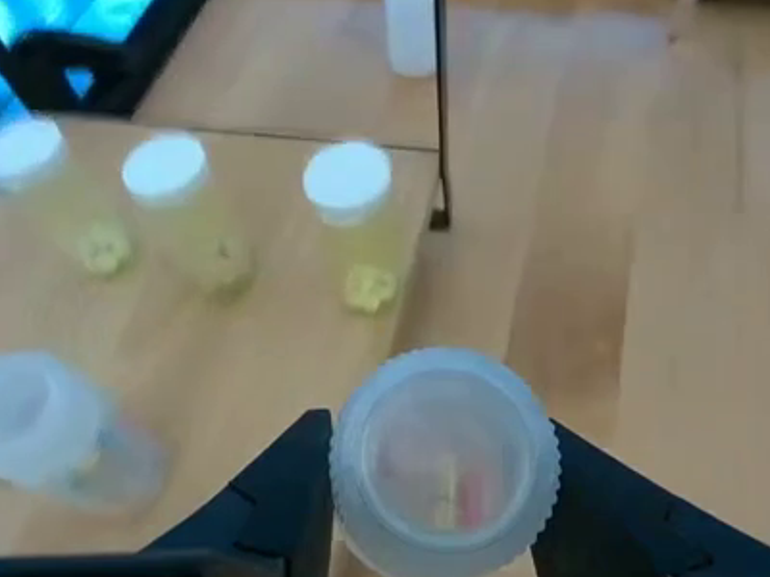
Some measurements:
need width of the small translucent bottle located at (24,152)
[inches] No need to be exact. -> approximately 1 inch
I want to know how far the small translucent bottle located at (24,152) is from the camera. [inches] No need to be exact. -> approximately 8 inches
